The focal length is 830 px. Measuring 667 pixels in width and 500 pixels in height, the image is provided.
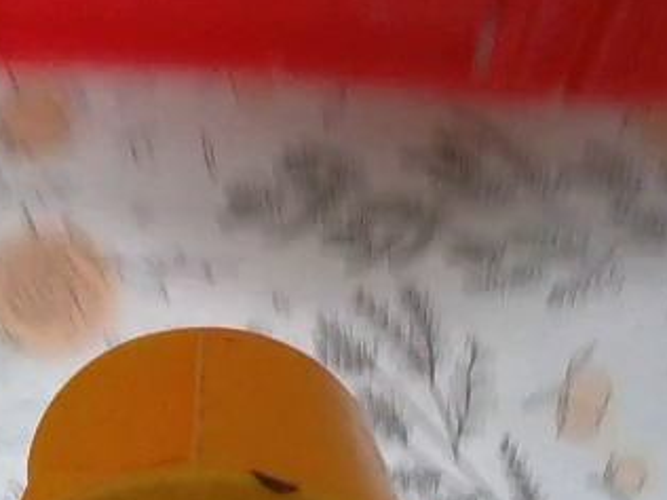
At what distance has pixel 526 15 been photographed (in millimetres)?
142

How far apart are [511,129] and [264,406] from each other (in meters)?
0.129

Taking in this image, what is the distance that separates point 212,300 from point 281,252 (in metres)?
0.019

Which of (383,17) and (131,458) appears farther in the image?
(383,17)

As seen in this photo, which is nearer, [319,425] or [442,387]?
[319,425]

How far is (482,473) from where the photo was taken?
0.184 m

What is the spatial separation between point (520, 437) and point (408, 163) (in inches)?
2.54

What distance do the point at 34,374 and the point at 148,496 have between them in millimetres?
134

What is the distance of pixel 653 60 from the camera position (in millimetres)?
149

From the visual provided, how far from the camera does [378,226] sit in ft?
0.601

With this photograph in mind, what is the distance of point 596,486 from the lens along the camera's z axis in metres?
0.186

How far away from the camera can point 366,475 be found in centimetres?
6.8

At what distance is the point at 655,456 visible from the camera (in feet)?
0.615

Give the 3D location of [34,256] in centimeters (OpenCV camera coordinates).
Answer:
(-6.7, 0.1, 17.7)

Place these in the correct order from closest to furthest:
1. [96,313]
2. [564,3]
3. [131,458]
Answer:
[131,458] < [564,3] < [96,313]

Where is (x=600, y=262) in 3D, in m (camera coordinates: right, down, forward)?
(0.056, 0.003, 0.187)

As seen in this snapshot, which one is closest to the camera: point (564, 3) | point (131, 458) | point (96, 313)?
point (131, 458)

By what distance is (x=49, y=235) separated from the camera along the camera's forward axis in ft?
0.581

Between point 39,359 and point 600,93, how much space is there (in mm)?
125

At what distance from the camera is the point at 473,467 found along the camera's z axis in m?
0.184

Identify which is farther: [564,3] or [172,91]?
[172,91]

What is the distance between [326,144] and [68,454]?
0.126 metres

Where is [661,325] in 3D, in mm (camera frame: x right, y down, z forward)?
(70, 17, 188)
